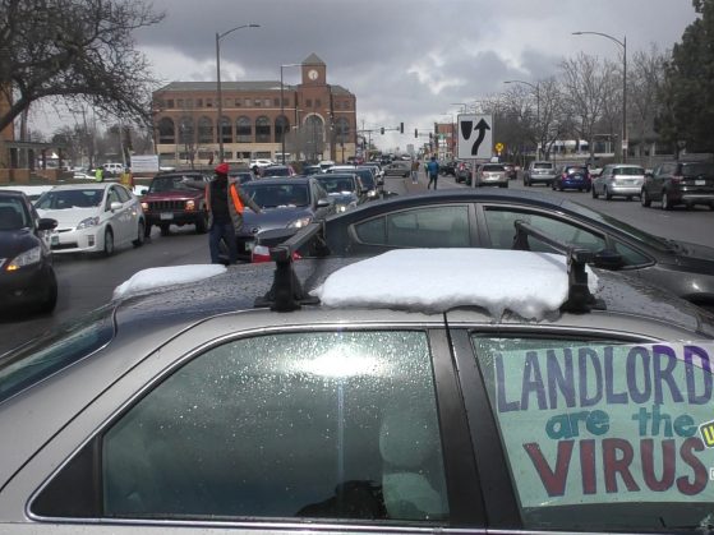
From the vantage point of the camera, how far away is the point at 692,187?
2809cm

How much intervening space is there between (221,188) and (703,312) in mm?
11202

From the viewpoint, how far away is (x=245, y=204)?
13.9 m

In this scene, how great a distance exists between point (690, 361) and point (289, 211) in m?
12.3

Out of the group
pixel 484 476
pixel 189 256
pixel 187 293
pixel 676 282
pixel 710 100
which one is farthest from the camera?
pixel 710 100

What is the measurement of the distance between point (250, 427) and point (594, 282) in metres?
1.14

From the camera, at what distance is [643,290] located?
2599 millimetres

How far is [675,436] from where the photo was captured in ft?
6.73

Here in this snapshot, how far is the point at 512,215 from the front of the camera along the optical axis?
6880 mm

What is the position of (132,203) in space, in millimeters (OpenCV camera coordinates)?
(-5594, -1593, 20560)

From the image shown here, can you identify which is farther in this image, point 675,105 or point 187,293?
point 675,105

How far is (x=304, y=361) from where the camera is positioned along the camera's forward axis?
2121 millimetres

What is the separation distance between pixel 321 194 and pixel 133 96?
43.3 feet

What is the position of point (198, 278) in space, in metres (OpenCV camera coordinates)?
(-0.60, 0.04, 3.12)

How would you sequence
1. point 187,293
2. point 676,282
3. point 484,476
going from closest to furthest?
point 484,476
point 187,293
point 676,282

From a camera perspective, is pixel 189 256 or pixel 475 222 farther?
pixel 189 256

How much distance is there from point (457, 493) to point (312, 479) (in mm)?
373

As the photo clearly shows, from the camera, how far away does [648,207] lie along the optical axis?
31.4 m

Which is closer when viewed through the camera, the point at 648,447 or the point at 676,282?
the point at 648,447

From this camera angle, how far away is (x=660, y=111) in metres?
62.5

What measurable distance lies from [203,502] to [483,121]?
12.9 meters

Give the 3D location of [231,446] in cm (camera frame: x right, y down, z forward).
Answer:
(-32, 46, 211)

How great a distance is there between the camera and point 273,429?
2.10 m
